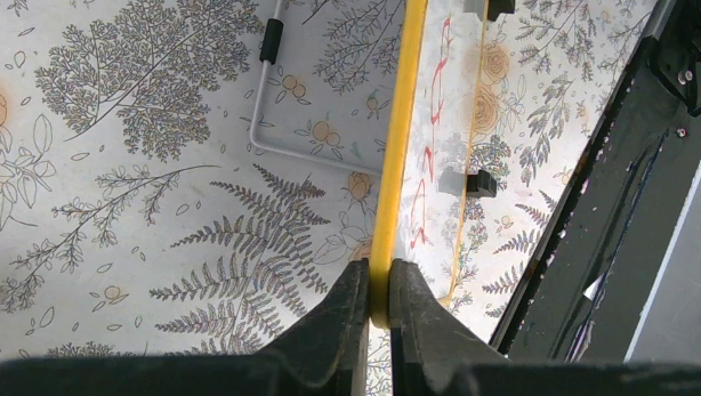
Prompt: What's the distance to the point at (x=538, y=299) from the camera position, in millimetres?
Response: 387 mm

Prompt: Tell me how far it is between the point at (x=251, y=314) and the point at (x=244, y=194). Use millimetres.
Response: 74 mm

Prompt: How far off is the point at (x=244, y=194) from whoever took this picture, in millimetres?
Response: 310 mm

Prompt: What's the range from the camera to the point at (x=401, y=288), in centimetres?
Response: 11.4 cm

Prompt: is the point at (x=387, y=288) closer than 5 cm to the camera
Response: No

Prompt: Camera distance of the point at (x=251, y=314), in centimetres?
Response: 30.8 cm

